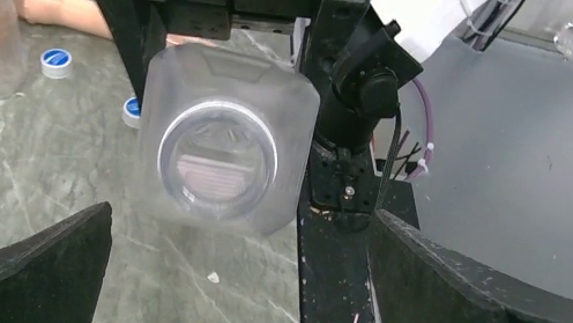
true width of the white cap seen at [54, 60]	2.9 cm.
